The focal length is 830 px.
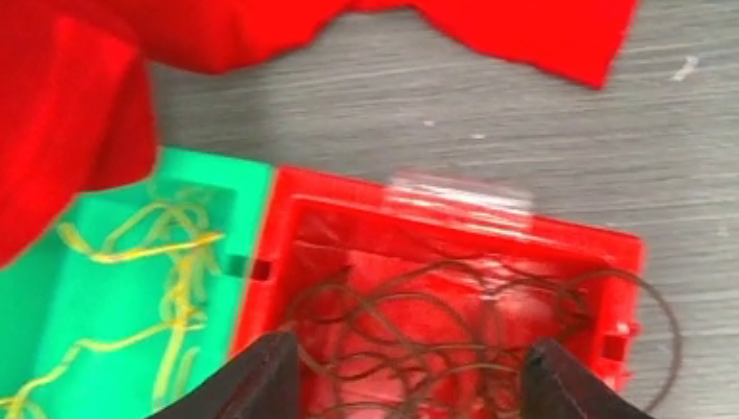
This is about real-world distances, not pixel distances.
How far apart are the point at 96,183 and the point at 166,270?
111 millimetres

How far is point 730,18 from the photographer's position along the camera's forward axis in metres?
0.335

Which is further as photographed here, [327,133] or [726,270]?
[327,133]

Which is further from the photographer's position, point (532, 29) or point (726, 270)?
point (532, 29)

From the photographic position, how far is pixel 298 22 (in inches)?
13.75

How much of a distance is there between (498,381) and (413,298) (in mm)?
46

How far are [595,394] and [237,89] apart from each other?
0.288 meters

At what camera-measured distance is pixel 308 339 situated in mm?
320

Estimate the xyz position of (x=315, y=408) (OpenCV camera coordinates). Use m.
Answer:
(-0.020, 0.078, 0.322)

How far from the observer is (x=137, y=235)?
358mm

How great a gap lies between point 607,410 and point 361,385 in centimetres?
22.8

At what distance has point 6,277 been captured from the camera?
328mm

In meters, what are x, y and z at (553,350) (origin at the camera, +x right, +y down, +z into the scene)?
(0.029, 0.022, 0.129)

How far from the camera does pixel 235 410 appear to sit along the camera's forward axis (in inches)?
4.10

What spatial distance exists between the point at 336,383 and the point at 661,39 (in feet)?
0.630

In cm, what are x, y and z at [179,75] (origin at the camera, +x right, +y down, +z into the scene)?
(-8.4, -5.9, 37.8)

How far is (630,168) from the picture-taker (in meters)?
0.330

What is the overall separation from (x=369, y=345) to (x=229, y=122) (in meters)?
0.117

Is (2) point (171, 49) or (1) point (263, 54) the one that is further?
(1) point (263, 54)

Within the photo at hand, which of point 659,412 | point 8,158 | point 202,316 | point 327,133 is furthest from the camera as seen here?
point 327,133

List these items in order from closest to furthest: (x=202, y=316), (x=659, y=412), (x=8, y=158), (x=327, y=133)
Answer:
(x=8, y=158) < (x=659, y=412) < (x=202, y=316) < (x=327, y=133)

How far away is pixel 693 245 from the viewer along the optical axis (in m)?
0.318

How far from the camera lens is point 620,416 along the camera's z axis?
9.9cm
